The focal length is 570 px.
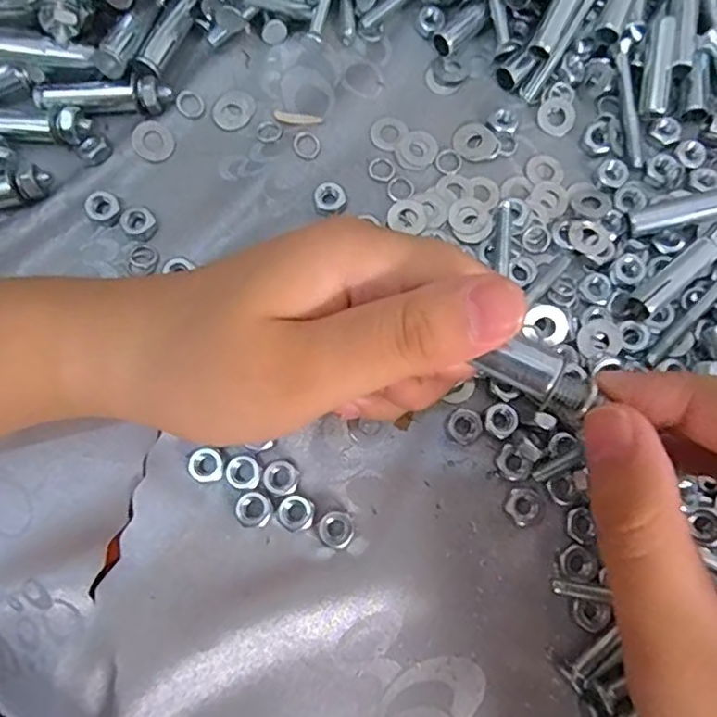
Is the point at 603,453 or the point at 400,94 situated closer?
the point at 603,453

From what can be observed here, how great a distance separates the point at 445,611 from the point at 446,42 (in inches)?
9.27

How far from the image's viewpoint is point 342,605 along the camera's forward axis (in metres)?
0.206

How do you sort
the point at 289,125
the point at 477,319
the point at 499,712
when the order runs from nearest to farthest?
the point at 477,319 → the point at 499,712 → the point at 289,125

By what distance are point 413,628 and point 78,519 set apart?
0.128 m

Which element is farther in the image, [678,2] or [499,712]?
[678,2]

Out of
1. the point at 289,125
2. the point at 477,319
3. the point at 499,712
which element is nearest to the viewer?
the point at 477,319

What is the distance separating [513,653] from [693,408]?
4.83 inches

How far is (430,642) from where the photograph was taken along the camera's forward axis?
20.5 cm

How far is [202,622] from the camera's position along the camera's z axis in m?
0.203

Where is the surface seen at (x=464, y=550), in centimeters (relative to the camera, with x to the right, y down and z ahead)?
(3.9, 7.1, 21.2)

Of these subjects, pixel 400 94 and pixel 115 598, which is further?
pixel 400 94

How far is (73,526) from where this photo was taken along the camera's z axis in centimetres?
20.9

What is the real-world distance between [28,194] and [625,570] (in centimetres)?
24.6

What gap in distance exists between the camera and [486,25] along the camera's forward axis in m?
0.260

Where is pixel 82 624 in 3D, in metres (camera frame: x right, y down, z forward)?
(-0.097, 0.094, 0.202)

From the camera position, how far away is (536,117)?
25.6cm

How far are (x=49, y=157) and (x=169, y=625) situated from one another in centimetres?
19.4

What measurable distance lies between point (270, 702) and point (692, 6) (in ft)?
1.069

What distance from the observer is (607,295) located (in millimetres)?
233

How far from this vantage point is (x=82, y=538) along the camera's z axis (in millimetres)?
207

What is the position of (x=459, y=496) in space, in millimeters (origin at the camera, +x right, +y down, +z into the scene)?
(38, 52, 218)

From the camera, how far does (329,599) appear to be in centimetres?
20.6
